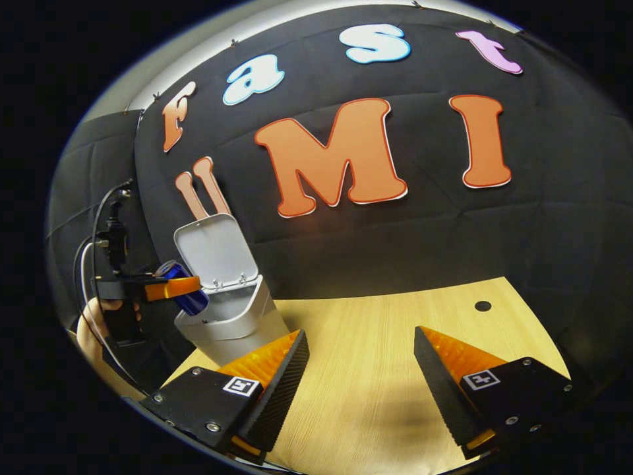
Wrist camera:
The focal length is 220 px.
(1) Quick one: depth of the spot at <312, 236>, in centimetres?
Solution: 61.5 cm
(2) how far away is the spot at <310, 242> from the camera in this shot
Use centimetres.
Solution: 62.6 cm
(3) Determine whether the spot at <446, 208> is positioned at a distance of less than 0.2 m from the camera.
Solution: no
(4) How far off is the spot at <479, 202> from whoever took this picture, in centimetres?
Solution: 41.4 cm
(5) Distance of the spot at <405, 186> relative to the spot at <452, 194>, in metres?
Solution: 0.124 m
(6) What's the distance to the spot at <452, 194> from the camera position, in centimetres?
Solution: 43.5 cm
